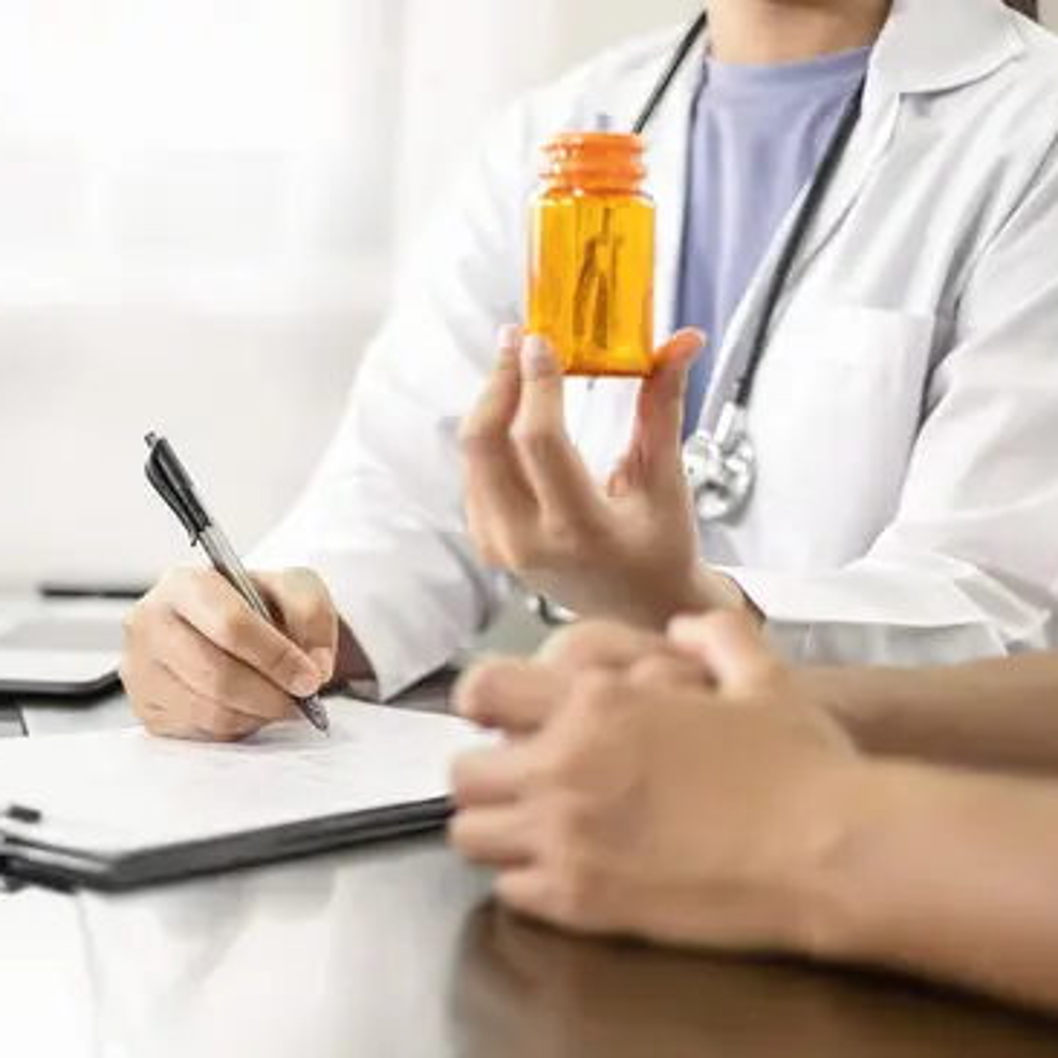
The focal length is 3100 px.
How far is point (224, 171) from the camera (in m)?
1.87
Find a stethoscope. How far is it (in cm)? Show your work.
Location: (732, 440)
Opposite edges: (703, 13), (727, 515)
Apparent size = √((727 − 703)² + (515 − 13)²) = 503 px
Actual size ≈ 24.5 cm
Distance from the camera = focal length × actual size / apparent size = 3100 × 24.5 / 503 = 151.0 cm
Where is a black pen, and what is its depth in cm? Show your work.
Location: (212, 542)
Opposite edges: (148, 435), (325, 729)
Apparent size = √((325 − 148)² + (729 − 435)²) = 343 px
Actual size ≈ 14.2 cm
Distance from the camera = focal length × actual size / apparent size = 3100 × 14.2 / 343 = 128.3 cm
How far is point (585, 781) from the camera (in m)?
0.96
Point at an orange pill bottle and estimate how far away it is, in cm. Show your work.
Location: (594, 255)
Opposite edges: (591, 134), (596, 374)
Apparent size = √((596 − 591)² + (374 − 134)²) = 240 px
Actual size ≈ 9.8 cm
Distance from the camera = focal length × actual size / apparent size = 3100 × 9.8 / 240 = 126.6 cm
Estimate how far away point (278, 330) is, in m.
1.88
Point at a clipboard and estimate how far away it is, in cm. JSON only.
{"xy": [145, 770], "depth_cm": 117.3}
